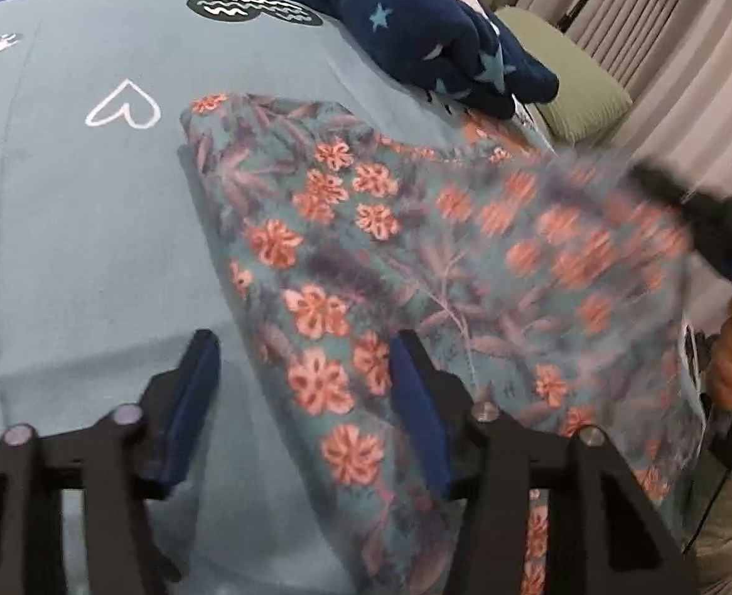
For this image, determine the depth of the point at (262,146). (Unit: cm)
That's 14.5 cm.
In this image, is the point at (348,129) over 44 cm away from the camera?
No
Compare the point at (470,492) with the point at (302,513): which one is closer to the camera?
The point at (470,492) is nearer the lens.
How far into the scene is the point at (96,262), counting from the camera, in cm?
It's about 11.4 cm away.
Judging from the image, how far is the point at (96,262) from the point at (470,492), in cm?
~13.7 cm
